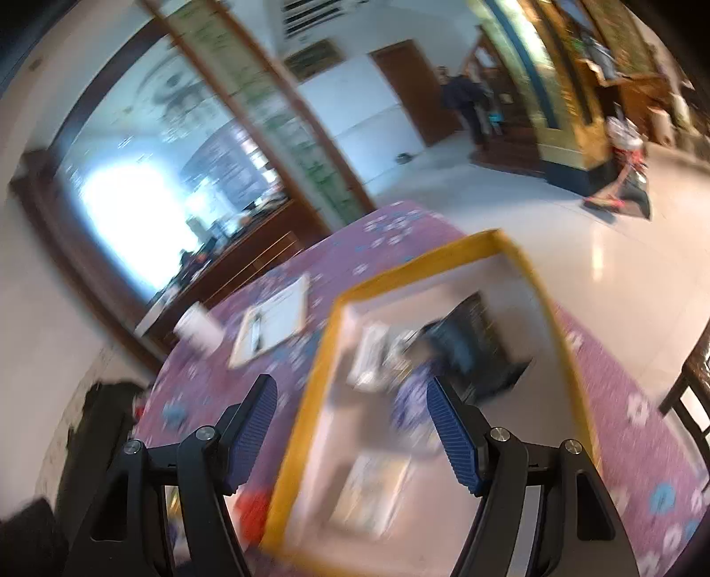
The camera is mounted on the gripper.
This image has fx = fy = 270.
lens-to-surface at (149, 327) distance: 1.28 meters
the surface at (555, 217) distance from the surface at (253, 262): 1.82 meters
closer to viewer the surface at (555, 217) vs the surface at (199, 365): the surface at (199, 365)
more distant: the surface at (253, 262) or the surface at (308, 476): the surface at (253, 262)
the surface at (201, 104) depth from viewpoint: 2.21 meters
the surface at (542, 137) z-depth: 1.32 meters
